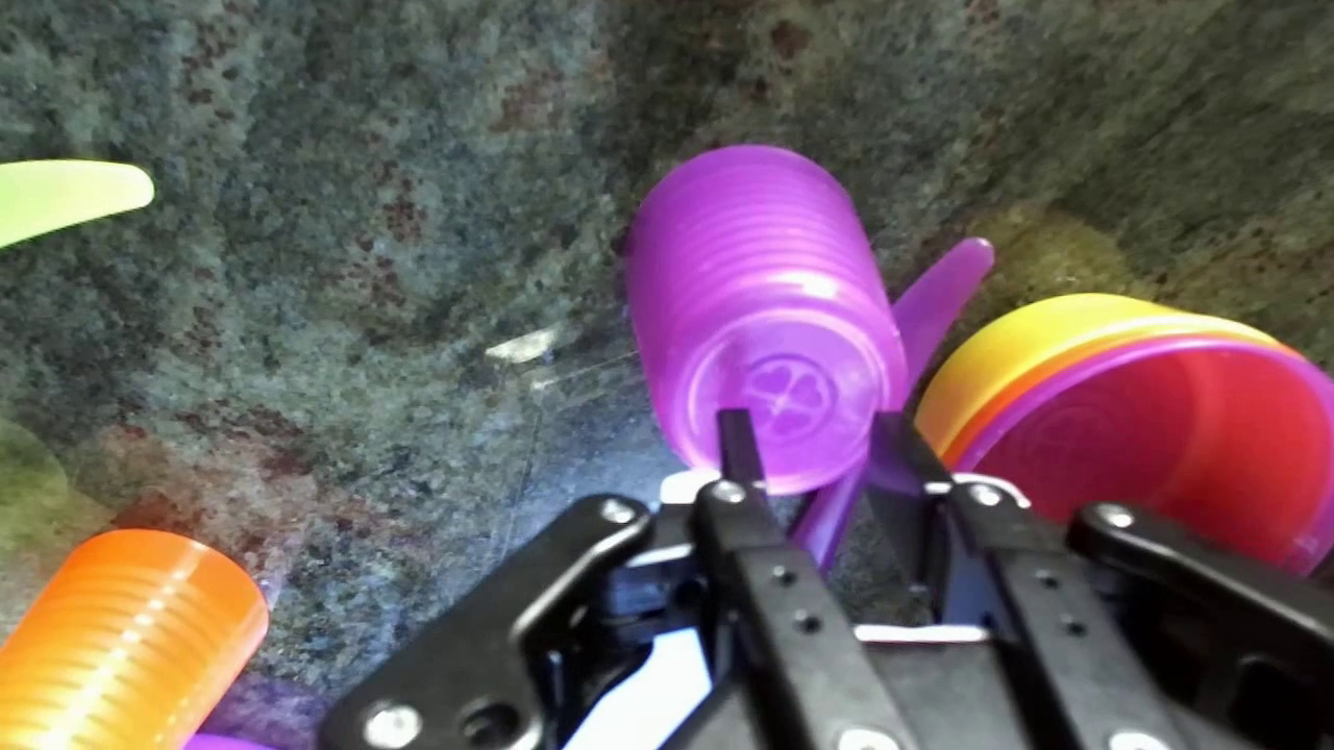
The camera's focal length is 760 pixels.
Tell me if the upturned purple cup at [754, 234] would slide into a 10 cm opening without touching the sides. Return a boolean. True
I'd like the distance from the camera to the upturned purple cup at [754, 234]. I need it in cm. About 17.3 cm.
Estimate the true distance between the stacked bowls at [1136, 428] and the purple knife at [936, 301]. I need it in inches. About 3.2 in.
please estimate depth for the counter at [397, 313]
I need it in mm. About 247 mm.
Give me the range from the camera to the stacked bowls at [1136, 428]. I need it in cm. About 25.7 cm.
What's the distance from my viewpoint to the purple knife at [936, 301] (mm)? About 250 mm.
